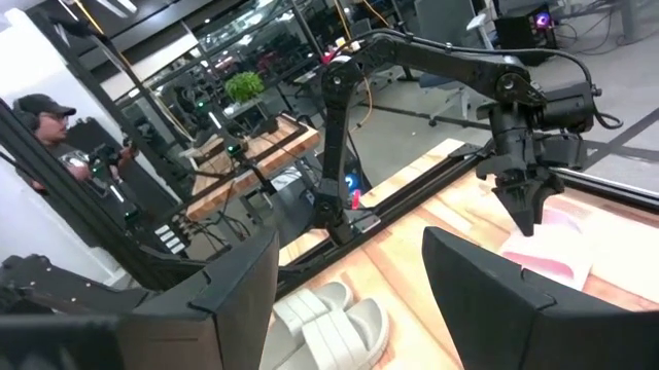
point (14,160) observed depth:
51.9 cm
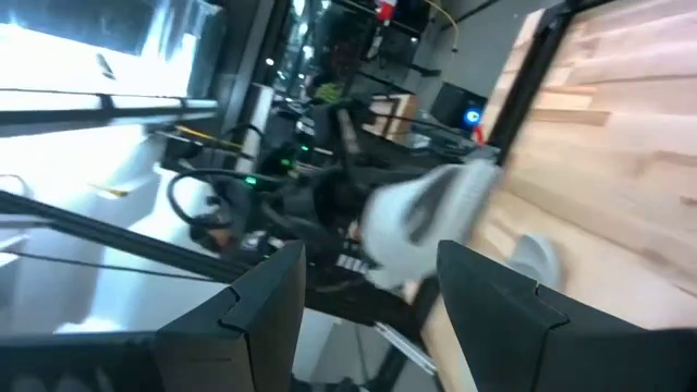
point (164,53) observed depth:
333.6 cm
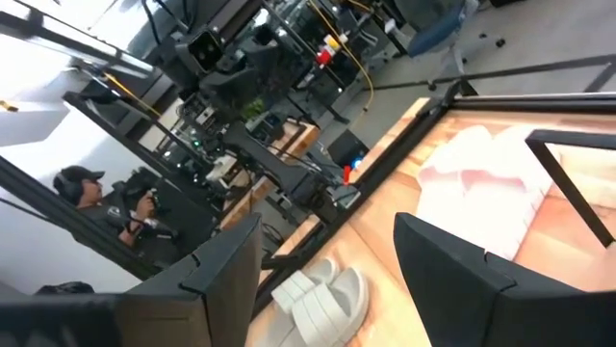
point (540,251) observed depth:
35.2 cm
